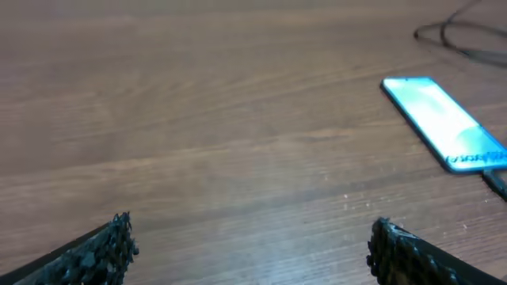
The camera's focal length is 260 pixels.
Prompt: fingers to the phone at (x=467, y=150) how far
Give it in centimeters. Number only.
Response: 27.9

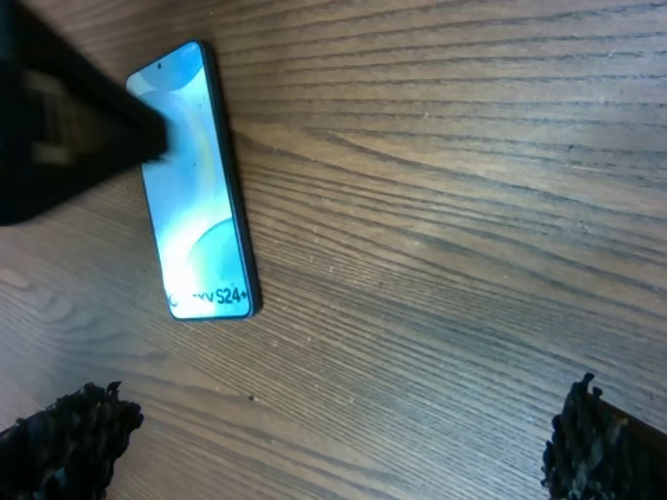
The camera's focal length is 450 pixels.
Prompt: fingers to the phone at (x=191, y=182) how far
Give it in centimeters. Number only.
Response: 20.5

